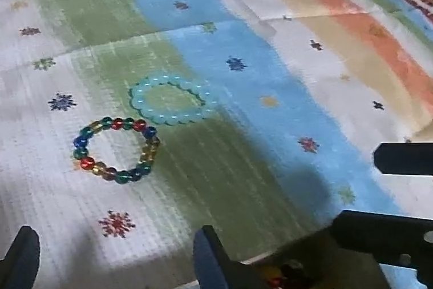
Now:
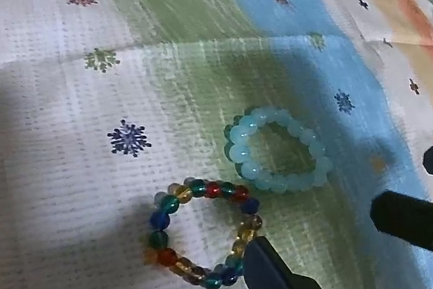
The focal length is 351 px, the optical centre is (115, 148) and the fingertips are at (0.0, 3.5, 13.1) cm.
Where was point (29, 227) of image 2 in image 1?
[0, 156]
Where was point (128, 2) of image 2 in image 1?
[62, 29]
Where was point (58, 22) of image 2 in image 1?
[16, 47]
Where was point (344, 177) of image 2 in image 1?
[233, 110]
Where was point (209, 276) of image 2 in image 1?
[120, 173]
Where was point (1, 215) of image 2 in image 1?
out of view
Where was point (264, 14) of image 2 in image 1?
[163, 17]
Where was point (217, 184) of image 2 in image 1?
[120, 119]
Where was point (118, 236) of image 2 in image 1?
[56, 155]
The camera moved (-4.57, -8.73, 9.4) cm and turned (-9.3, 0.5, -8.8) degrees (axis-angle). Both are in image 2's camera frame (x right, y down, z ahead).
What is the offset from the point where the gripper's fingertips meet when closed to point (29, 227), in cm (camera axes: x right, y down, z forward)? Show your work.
In image 1: (0, 156)
Lens distortion: small
Corrected for the turn = (0, 156) rotated by (9.3, -0.5, 8.8) degrees = (0, 81)
Parallax in y = 81 − 227 = -146 px
Pixels from centre = 81 − 148 = -67 px
Depth = (focal length × move down − pixels from centre × move ahead) / parallax = (351 × (-8.73) − (-67) × 9.4) / (-146) = (-3064.23 − (-629.8)) / (-146) = -2434.43 / (-146) = 16.7 cm
Right of the camera = (x − centre x) × depth / focal length = (29 − 115) × 16.7 / 351 = -4.1 cm
Down from the camera = (y − centre y) × depth / focal length = (227 − 148) × 16.7 / 351 = 3.8 cm
Offset = (right, down, depth) − fingertips = (-4.1, 3.8, 16.7) − (0.0, 3.5, 13.1) = (-4.1, 0.3, 3.6) cm
Between the fingers? no
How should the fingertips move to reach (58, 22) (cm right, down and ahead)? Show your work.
In image 1: (16, 47)
Lens distortion: too large to triangulate
Depth by eye ≈ 22.0 cm
Right of the camera ≈ -3.8 cm
Down from the camera ≈ -8.4 cm
Offset = (right, down, depth) − fingertips = (-3.8, -8.4, 22.0) − (0.0, 3.5, 13.1) = (-3.8, -11.9, 8.9) cm
Between the fingers? no
